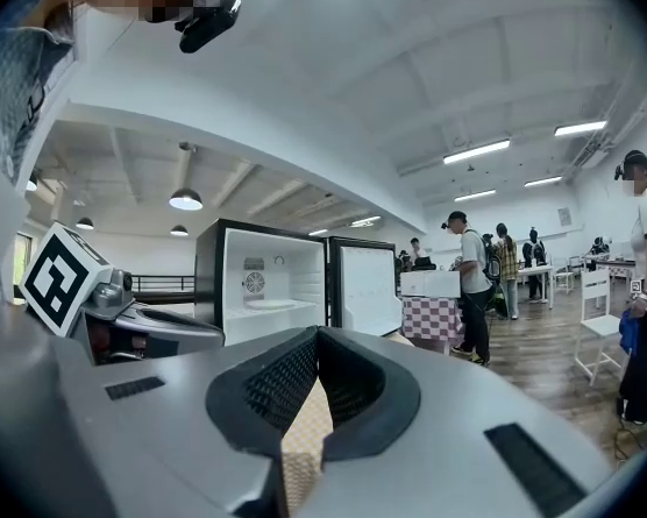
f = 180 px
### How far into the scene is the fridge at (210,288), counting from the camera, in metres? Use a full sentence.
Relative to the camera, the fridge at (210,288) sits at a depth of 0.419 metres.

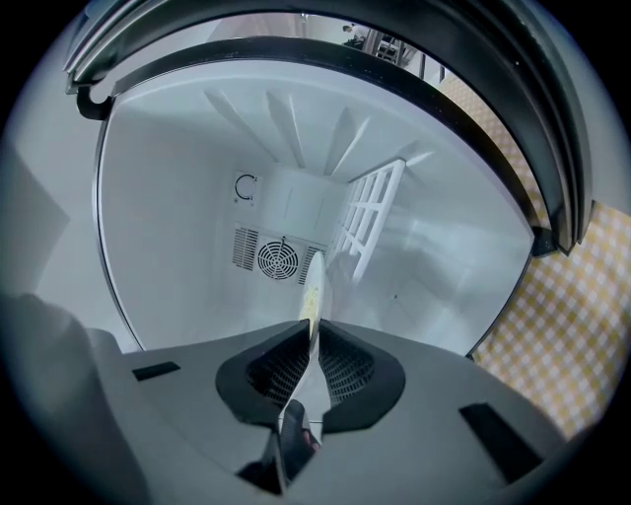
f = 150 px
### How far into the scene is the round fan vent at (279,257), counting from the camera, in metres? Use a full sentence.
Relative to the camera, the round fan vent at (279,257) sits at a depth of 0.284 metres.

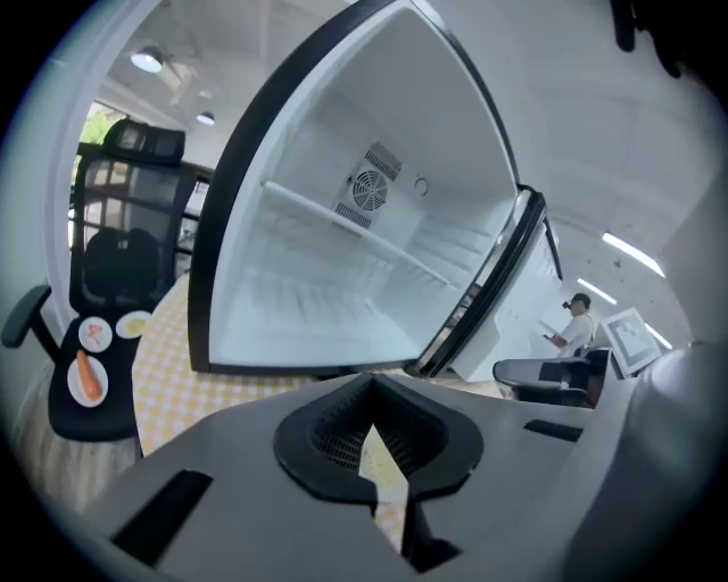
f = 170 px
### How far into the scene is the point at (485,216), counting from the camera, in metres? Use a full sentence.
Relative to the camera, the point at (485,216) sits at a depth of 0.308 metres.

